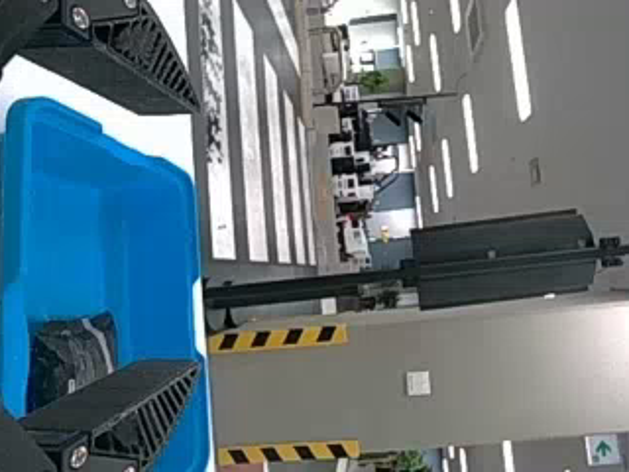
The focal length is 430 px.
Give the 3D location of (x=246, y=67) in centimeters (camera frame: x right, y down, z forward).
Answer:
(-58.9, -149.2, 384.6)

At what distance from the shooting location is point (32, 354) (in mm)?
338

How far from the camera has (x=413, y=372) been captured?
2.33 m

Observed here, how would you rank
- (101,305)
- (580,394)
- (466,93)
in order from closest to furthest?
(101,305), (580,394), (466,93)

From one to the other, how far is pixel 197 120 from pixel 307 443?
198.6cm

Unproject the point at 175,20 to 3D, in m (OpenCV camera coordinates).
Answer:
(-0.213, -0.335, 0.682)

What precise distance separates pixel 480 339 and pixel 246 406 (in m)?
1.37

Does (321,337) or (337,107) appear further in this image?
(337,107)

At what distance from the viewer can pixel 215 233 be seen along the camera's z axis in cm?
278.3

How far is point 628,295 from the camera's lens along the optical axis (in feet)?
7.80

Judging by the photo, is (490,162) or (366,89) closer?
(490,162)

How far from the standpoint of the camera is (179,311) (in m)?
0.48

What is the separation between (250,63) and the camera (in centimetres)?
395.3

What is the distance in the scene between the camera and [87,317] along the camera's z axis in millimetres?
422

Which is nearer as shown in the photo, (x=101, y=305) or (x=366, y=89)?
(x=101, y=305)

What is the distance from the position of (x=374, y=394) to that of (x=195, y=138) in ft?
5.94

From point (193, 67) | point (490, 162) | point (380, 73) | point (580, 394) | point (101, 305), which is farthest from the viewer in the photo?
point (380, 73)

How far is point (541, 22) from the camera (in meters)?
3.78

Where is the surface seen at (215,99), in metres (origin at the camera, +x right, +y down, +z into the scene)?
(-0.666, -0.932, 2.979)

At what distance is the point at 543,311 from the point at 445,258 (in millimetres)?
1023

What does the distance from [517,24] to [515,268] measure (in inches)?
153.31

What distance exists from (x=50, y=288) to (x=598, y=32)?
3650 mm

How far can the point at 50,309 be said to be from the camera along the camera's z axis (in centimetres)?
38.3
